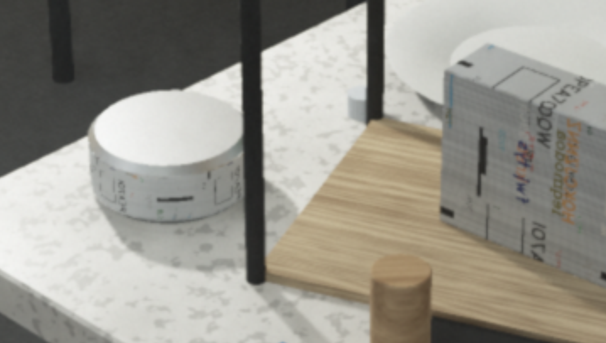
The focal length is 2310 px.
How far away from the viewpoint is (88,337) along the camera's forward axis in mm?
1115

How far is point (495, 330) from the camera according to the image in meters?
1.10

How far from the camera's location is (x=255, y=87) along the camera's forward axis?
108.1 centimetres

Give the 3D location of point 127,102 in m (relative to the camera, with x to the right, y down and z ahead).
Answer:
(-0.093, -0.037, 1.225)

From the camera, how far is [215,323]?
1111mm

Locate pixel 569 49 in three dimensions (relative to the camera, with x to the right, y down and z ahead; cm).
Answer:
(15.5, -7.1, 133.7)

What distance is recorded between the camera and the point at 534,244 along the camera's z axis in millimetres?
1141

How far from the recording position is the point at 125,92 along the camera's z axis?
9.620 ft

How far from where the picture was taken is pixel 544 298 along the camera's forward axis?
3.664ft

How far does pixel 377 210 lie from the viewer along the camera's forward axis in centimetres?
118.6

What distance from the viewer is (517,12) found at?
1368 millimetres
